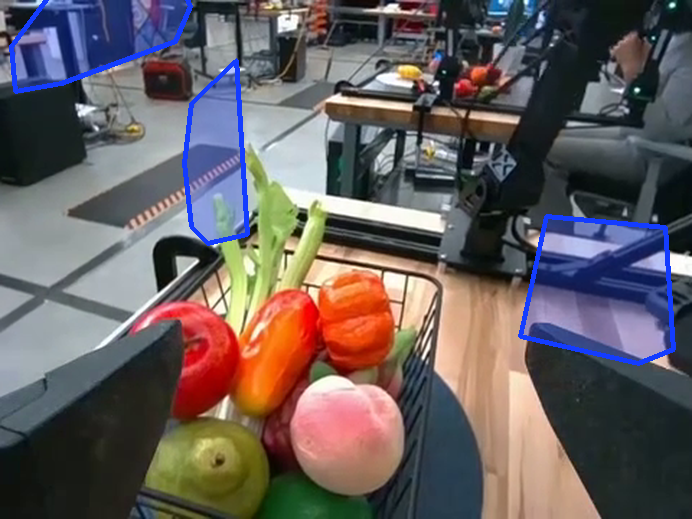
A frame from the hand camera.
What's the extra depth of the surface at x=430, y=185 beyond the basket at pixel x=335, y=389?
2.53 m
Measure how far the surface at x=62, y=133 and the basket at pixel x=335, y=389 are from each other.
3.78 m
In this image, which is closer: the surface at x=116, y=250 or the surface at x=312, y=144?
the surface at x=116, y=250
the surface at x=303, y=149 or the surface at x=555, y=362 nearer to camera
the surface at x=555, y=362
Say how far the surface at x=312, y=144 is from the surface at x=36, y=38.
2.20 m
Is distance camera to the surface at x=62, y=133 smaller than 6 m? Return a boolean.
true
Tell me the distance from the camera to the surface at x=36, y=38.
3.30 m
